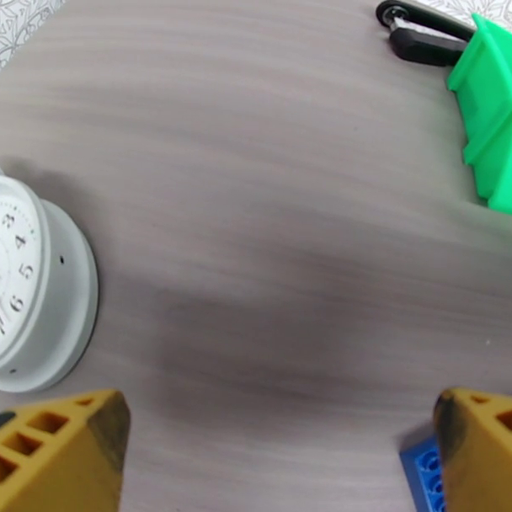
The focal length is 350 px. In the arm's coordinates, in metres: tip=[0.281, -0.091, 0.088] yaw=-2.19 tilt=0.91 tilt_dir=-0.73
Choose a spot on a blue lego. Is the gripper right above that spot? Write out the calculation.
Blue lego: pixel (421, 461)
Going straight down, the gripper lands at: (255, 407)
Gap right in the image ≈ 0.084 m
Gap up in the image ≈ -0.036 m
Image right, in the arm's axes = (cos(yaw), sin(yaw)) = (cos(-2.19), sin(-2.19)) = (-0.580, -0.814)
Image up, in the arm's axes = (-sin(yaw), cos(yaw)) = (0.814, -0.580)
Move = gap right × image right + gap up × image up = 0.084 × (-0.580, -0.814) + (-0.036) × (0.814, -0.580) = (-0.078, -0.047) m
Goal = tip + move = (0.281, -0.091) + (-0.078, -0.047) = (0.203, -0.138) m
Length of the move = √((-0.078)² + (-0.047)²) = 0.091 m
Lined up (within 0.02 m)? 0.091 ≥ 0.02, so no
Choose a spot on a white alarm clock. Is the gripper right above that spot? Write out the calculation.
White alarm clock: pixel (9, 270)
Going straight down, the gripper lands at: (255, 407)
Gap right in the image ≈ -0.122 m
Gap up in the image ≈ 0.048 m
Image right, in the arm's axes = (cos(yaw), sin(yaw)) = (cos(-2.19), sin(-2.19)) = (-0.580, -0.814)
Image up, in the arm's axes = (-sin(yaw), cos(yaw)) = (0.814, -0.580)
Move = gap right × image right + gap up × image up = -0.122 × (-0.580, -0.814) + 0.048 × (0.814, -0.580) = (0.110, 0.071) m
Goal = tip + move = (0.281, -0.091) + (0.110, 0.071) = (0.391, -0.020) m
Length of the move = √(0.110² + 0.071²) = 0.131 m
Lined up (within 0.02 m)? 0.131 ≥ 0.02, so no
